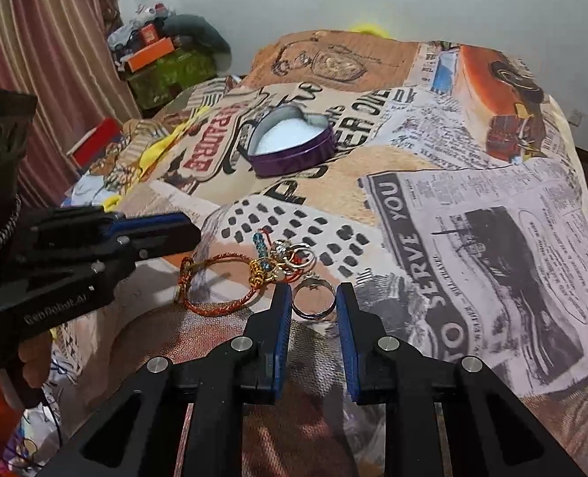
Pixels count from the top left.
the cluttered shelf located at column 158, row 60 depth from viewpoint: 119.4 cm
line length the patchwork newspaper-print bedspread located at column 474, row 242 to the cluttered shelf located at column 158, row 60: 171.1 cm
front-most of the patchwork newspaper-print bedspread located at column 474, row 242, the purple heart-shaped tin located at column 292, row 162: the patchwork newspaper-print bedspread
